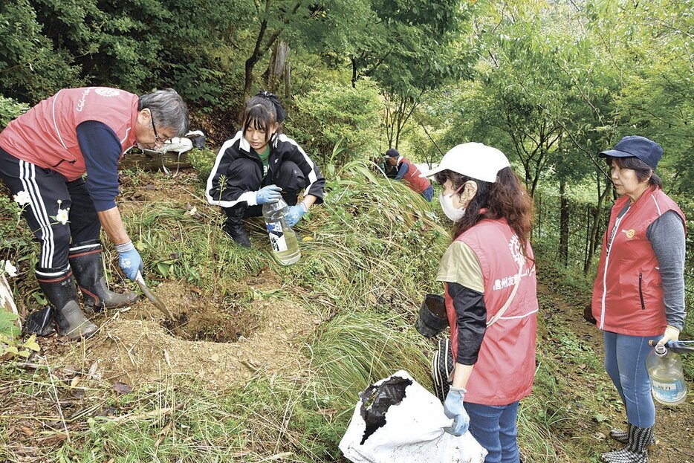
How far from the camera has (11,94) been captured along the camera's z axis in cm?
466

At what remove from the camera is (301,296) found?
342 centimetres

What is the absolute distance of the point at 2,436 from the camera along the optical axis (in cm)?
196

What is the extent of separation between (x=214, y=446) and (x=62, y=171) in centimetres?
175

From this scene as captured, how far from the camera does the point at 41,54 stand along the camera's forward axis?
4461 millimetres

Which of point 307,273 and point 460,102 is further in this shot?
point 460,102

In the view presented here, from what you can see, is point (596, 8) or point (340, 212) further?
point (596, 8)

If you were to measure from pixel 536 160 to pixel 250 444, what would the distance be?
7983 mm

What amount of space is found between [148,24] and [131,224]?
4.02 m

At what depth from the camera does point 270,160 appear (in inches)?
154

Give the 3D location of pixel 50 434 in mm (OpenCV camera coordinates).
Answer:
(-1316, 902, 2033)

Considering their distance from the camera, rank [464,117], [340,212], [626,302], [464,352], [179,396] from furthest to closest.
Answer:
[464,117], [340,212], [626,302], [179,396], [464,352]

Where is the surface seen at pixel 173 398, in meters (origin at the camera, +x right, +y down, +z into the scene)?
(-0.86, 0.83, 2.27)

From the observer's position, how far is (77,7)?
4848mm

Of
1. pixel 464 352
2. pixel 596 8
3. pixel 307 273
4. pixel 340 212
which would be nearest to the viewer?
pixel 464 352

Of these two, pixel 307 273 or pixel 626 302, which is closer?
pixel 626 302

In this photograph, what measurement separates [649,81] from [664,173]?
48.0 inches

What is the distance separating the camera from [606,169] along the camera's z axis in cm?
660

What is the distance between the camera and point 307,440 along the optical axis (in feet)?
7.45

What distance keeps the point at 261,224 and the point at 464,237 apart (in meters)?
2.66

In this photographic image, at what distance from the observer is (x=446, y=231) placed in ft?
17.5

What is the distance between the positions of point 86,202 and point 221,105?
15.6 feet

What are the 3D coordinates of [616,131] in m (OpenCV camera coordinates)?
(3.33, -1.24, 5.66)
